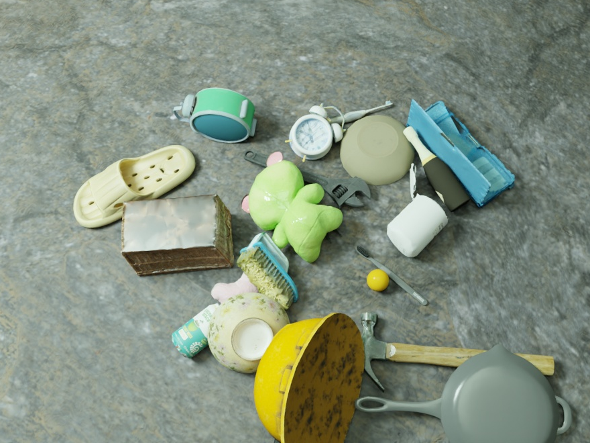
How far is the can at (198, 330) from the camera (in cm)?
109.7
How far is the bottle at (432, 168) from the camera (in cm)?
118.3
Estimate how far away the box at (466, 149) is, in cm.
118.0
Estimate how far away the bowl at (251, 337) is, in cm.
105.5
